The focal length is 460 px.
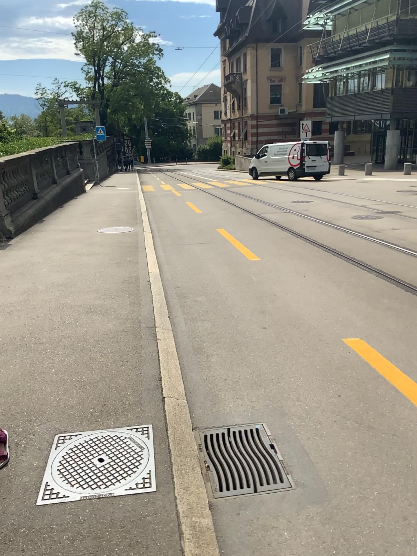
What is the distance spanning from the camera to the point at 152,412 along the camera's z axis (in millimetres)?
2623

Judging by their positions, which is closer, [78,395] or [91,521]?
[91,521]

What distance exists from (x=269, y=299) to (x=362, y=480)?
2.54 meters

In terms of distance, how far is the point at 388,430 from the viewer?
254 centimetres

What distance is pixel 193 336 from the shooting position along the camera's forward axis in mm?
3854

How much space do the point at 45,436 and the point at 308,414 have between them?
147 cm

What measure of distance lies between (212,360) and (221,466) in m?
1.16

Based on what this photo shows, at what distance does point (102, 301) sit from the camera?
4613 millimetres

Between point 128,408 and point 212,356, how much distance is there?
38.6 inches

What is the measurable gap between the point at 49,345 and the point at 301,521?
2.35 metres

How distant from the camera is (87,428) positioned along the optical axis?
2.48 m

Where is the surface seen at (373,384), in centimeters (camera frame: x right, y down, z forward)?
(109, 74, 304)

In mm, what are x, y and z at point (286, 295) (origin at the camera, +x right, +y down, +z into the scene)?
(803, 238, 4691)

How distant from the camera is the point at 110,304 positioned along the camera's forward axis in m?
4.55

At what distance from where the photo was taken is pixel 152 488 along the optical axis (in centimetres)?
205

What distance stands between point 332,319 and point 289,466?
2022 mm

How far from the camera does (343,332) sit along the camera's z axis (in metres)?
3.85

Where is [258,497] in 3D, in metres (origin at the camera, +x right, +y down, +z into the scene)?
(0.23, 1.02, 2.09)

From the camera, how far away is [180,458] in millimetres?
2273

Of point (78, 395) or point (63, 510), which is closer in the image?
point (63, 510)
